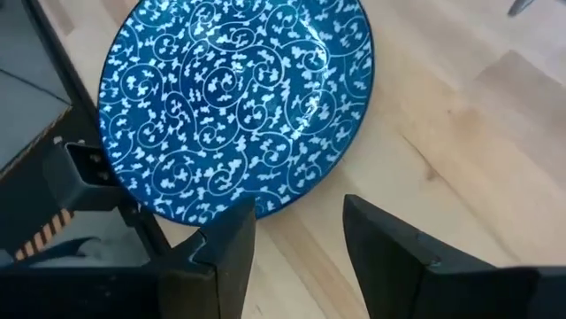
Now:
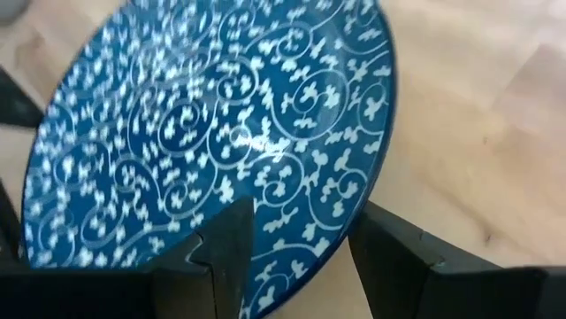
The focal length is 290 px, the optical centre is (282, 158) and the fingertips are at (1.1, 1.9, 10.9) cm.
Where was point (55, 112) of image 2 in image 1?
[125, 32]
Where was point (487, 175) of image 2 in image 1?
[443, 136]
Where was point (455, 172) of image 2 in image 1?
[422, 130]
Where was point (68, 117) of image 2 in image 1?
[135, 40]
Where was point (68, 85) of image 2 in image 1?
[139, 11]
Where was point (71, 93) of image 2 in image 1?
[140, 19]
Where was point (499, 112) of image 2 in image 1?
[465, 95]
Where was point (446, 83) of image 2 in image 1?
[430, 64]
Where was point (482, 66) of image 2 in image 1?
[464, 57]
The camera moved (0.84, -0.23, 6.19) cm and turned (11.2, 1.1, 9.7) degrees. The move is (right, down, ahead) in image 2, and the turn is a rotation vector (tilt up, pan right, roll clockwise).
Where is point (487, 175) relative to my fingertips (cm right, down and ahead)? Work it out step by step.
In image 1: (443, 136)
Lens distortion: small
Without the rotation = (443, 136) rotated by (-11.2, -1.1, -9.7) degrees = (434, 166)
Disparity in x = 434 - 487 = -53 px
Pixels from centre = 434 - 282 = 152 px
Depth = (focal length · move right - pixels from centre · move ahead) / disparity = (290 · 0.84 - 152 · 6.19) / (-53) = (243.6 - 940.88) / (-53) = -697.28 / (-53) = 13.2 cm
Right of the camera ≈ 9.5 cm
Down from the camera ≈ 0.8 cm
Offset = (right, down, depth) - fingertips = (9.5, 0.8, 13.2) - (1.1, 1.9, 10.9) = (8.4, -1.1, 2.3) cm
Between the fingers? no
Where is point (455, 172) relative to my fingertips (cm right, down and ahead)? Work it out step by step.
In image 1: (422, 130)
Lens distortion: small
Without the rotation = (422, 130) rotated by (-11.2, -1.1, -9.7) degrees = (412, 164)
Disparity in x = 412 - 455 = -43 px
Pixels from centre = 412 - 282 = 130 px
Depth = (focal length · move right - pixels from centre · move ahead) / disparity = (290 · 0.84 - 130 · 6.19) / (-43) = (243.6 - 804.7) / (-43) = -561.1 / (-43) = 13.0 cm
Right of the camera = (x - centre x) · depth / focal length = (455 - 282) · 13.0 / 290 = 7.8 cm
Down from the camera = (y - centre y) · depth / focal length = (172 - 158) · 13.0 / 290 = 0.6 cm
Offset = (right, down, depth) - fingertips = (7.8, 0.6, 13.0) - (1.1, 1.9, 10.9) = (6.7, -1.3, 2.1) cm
Between the fingers? no
